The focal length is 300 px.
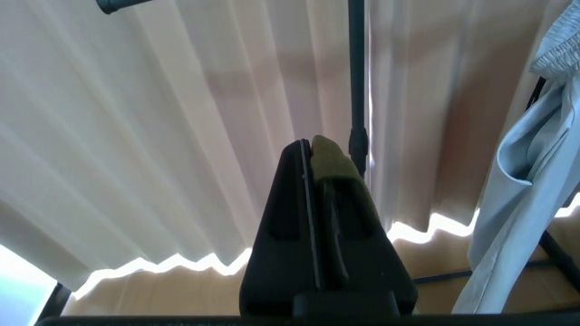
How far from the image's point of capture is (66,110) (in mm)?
717

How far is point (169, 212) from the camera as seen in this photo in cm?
99.7

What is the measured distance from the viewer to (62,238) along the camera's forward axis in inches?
42.89

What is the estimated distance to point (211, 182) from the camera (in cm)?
91.7

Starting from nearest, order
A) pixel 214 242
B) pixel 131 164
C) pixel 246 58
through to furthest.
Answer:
pixel 246 58 < pixel 131 164 < pixel 214 242

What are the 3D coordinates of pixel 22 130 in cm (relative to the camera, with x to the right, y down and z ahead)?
(-67.5, -8.3, 75.3)

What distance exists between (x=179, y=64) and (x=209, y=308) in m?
0.94

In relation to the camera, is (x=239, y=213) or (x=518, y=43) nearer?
(x=518, y=43)

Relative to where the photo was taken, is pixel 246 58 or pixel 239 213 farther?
pixel 239 213

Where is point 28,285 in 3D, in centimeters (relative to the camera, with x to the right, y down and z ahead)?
(-107.3, 51.1, 122.8)

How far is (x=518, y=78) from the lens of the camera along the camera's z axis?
72.5 centimetres

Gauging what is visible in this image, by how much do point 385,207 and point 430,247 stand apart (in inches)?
11.46

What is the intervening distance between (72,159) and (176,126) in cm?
33.2

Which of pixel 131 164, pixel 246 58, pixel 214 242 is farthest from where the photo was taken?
pixel 214 242

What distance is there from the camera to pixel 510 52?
674 millimetres

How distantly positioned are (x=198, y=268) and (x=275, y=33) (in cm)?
105.2

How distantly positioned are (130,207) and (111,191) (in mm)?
88

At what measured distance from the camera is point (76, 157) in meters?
0.82

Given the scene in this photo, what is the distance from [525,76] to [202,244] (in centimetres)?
113.1

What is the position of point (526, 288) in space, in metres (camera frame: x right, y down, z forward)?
(0.822, 0.429, 1.003)

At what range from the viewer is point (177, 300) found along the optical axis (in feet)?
3.97

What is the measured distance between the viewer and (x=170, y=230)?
1.07 m
